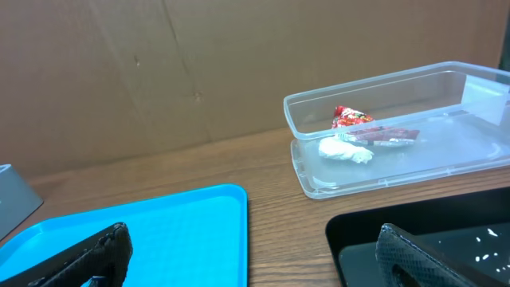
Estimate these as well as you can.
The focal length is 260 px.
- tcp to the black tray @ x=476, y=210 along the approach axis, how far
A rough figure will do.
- 0.15 meters
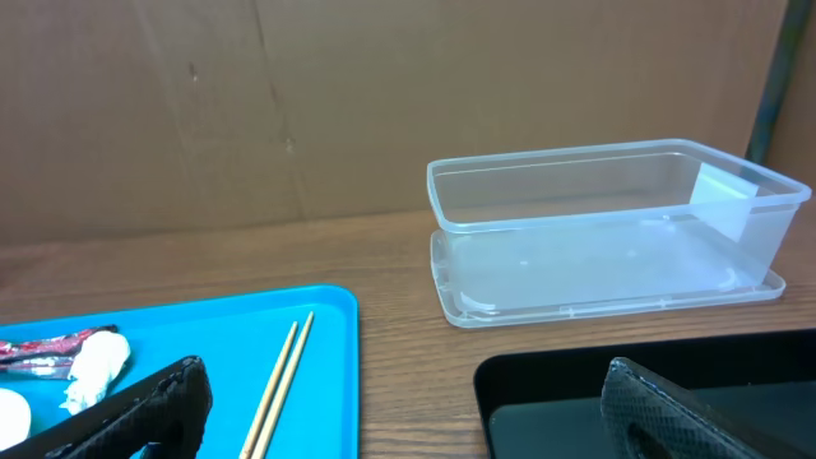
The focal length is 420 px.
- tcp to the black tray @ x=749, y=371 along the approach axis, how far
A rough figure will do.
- 0.16 meters
